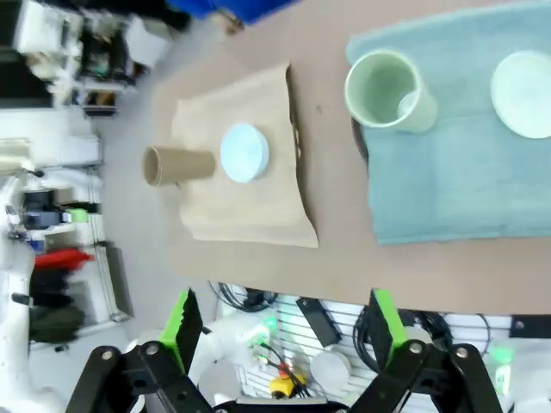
I want to know how far pixel (511, 136) is from the camera.
A) 0.18m B) 0.66m C) 0.34m
C
What distance separates pixel (157, 266) from pixel (511, 136)?
A) 4.82m B) 2.94m
B
How far apart are pixel (295, 315) and pixel (161, 243) in real space, point to point?
A) 5.58m B) 9.00m C) 3.46m D) 2.14m
D
Who's closer to the camera, pixel (295, 315) or pixel (161, 243)?
A) pixel (295, 315) B) pixel (161, 243)
A
Pixel (95, 229) closer than pixel (130, 187)?
A) No B) Yes
A
Is pixel (271, 391) more remote from the camera than pixel (157, 266)?
A) Yes B) No
B
